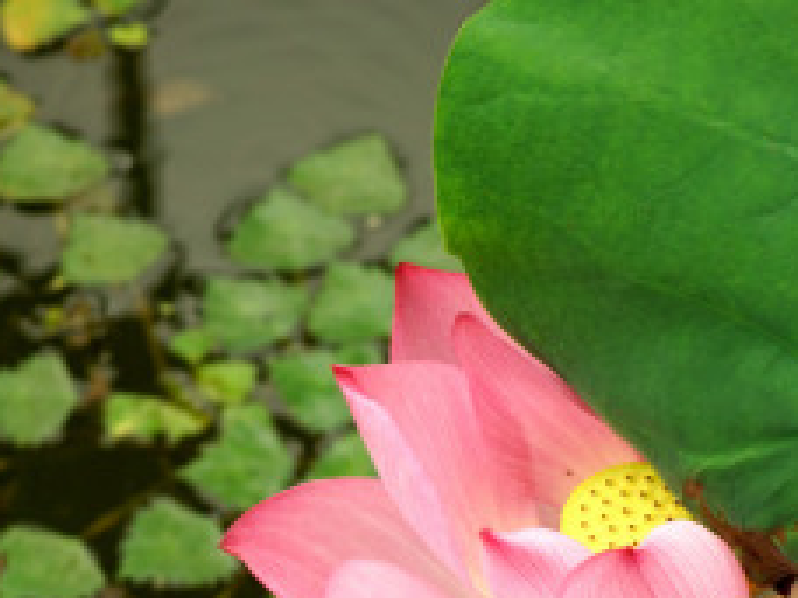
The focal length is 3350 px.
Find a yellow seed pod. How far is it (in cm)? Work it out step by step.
Location: (621, 508)
Edge pixels: (561, 526), (673, 494)
Span in the image = sqrt((673 - 561)^2 + (526 - 494)^2) = 116 px
Physical span ≈ 2.9 cm
Distance from the camera = focal length * physical span / span in the image = 3350 * 2.9 / 116 = 83.8 cm
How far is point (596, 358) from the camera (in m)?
0.788
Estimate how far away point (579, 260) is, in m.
0.785
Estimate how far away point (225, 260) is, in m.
1.113
